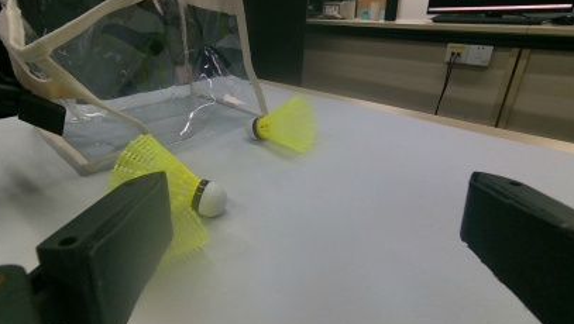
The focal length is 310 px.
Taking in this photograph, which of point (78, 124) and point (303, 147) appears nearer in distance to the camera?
point (303, 147)

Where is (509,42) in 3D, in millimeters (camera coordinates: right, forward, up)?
(869, 1179, 465)

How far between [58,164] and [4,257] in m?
0.14

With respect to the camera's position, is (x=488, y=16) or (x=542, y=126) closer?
(x=542, y=126)

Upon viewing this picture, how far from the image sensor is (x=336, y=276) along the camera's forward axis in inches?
7.46

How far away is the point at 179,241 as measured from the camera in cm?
19.3

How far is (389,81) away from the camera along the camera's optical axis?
5.078 feet

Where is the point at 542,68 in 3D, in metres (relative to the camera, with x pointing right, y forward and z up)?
(0.968, 1.147, 0.356)

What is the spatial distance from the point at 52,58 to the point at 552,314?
0.31 meters

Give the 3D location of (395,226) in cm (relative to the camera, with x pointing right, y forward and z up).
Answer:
(8.2, 23.2, -4.9)

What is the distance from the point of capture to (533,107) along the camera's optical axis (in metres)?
1.20

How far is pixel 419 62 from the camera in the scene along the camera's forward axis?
4.667 ft

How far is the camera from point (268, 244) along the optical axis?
21.6 centimetres

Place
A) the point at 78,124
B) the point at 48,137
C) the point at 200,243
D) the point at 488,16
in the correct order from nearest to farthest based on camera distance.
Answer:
the point at 200,243
the point at 48,137
the point at 78,124
the point at 488,16

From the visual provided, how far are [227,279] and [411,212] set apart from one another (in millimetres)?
153

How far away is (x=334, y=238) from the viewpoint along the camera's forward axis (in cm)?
22.0

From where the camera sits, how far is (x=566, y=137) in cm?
116.7

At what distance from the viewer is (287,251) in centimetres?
21.0

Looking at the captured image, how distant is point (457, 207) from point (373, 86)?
147.2 centimetres

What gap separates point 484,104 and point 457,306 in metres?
1.41

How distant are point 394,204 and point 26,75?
0.32m

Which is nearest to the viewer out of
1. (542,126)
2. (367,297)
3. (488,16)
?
(367,297)

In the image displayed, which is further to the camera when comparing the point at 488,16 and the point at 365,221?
the point at 488,16
